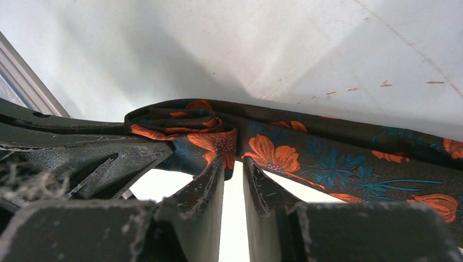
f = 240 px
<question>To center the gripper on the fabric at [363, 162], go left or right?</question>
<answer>Right.</answer>
